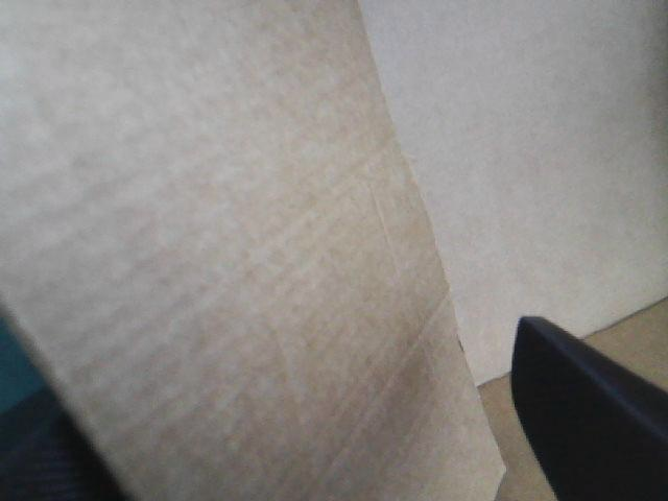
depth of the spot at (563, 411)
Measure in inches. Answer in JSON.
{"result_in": 3.9}
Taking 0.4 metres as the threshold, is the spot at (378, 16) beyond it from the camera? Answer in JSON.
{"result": false}
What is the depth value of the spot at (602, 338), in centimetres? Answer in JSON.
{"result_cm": 22.3}
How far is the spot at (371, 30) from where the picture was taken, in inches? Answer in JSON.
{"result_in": 6.8}
